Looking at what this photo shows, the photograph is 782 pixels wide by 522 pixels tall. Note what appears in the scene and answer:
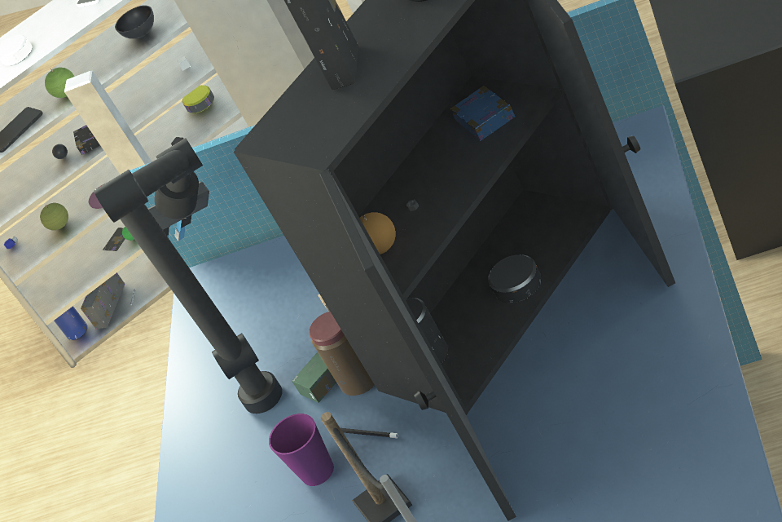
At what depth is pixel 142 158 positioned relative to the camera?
13.322ft

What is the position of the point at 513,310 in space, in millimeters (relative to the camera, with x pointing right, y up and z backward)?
(203, -82, -2639)

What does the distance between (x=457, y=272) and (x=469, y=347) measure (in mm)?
178

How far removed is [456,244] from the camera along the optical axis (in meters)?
2.730

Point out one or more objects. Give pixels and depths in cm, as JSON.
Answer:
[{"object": "jar", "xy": [339, 356], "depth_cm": 258.7}, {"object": "pencil", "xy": [370, 432], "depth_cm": 257.6}]

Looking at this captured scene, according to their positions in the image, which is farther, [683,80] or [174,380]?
[683,80]

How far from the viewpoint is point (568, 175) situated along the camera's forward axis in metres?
2.730

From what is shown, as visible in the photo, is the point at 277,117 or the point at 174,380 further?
the point at 174,380

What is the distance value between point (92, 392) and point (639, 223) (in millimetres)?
2143

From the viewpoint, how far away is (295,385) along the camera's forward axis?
2694 millimetres

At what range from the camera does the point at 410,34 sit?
2.337 metres

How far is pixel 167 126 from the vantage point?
437.8 cm

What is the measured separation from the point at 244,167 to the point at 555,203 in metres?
0.687

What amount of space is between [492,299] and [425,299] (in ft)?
0.373

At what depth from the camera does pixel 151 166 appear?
8.099 ft

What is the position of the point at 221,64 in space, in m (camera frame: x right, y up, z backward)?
(-0.398, 0.461, -3.724)

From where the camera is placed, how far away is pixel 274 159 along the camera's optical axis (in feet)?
7.372

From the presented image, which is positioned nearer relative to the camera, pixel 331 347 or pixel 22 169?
pixel 331 347
